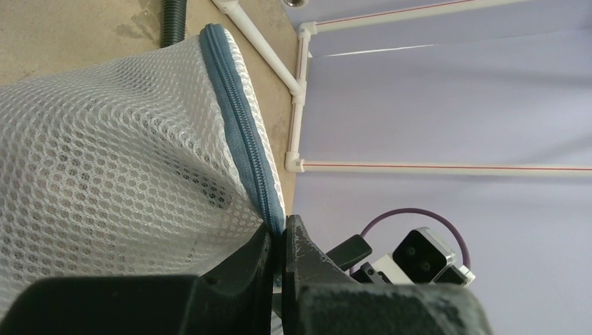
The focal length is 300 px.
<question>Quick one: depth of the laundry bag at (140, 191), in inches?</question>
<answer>5.3 in</answer>
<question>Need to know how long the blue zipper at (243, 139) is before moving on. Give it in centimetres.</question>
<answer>9.5 cm</answer>
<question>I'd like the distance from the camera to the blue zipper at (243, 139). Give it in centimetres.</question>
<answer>11.8 cm</answer>
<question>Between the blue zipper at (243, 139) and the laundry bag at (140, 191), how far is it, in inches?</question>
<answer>2.2 in</answer>
